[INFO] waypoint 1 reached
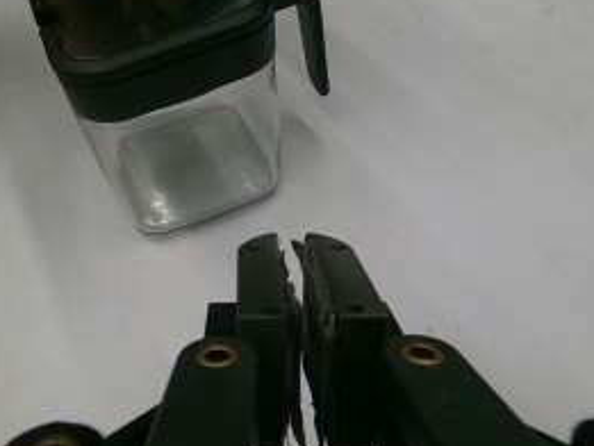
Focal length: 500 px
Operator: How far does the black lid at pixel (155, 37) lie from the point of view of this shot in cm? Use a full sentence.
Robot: The black lid at pixel (155, 37) is at a depth of 15 cm.
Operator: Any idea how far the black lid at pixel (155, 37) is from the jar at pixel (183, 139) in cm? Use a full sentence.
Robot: A string stretched from the black lid at pixel (155, 37) to the jar at pixel (183, 139) would measure 4 cm.
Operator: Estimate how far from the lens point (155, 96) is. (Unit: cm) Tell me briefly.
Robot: Point (155, 96) appears at a camera distance of 15 cm.
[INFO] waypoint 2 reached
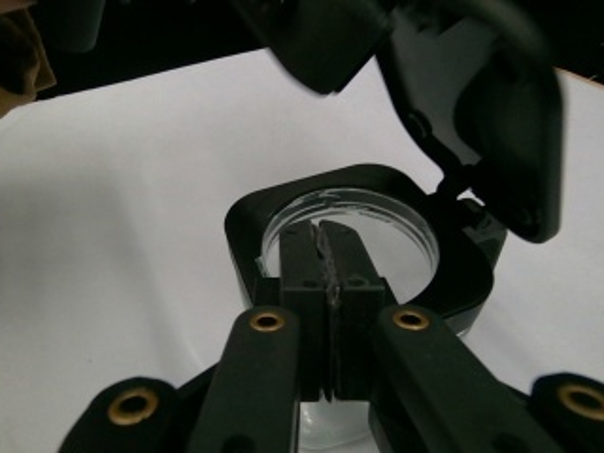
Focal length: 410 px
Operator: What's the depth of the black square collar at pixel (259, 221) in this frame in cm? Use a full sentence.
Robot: The image puts the black square collar at pixel (259, 221) at a depth of 14 cm.
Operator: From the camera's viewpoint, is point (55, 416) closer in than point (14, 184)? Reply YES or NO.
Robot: YES
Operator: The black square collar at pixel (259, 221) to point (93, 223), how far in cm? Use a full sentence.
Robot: Taking depth into account, the black square collar at pixel (259, 221) and point (93, 223) are 17 cm apart.
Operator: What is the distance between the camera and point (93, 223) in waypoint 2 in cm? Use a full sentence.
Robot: In camera coordinates, point (93, 223) in waypoint 2 has a depth of 26 cm.
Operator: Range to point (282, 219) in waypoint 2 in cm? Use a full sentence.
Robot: Point (282, 219) in waypoint 2 appears at a camera distance of 15 cm.
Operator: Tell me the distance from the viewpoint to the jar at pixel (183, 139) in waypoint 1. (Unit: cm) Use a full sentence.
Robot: From where the picture was taken, the jar at pixel (183, 139) in waypoint 1 is about 17 cm away.
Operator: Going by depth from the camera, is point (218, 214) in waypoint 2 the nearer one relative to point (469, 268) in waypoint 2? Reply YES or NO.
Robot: NO
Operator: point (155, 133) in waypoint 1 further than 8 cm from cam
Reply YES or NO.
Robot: YES
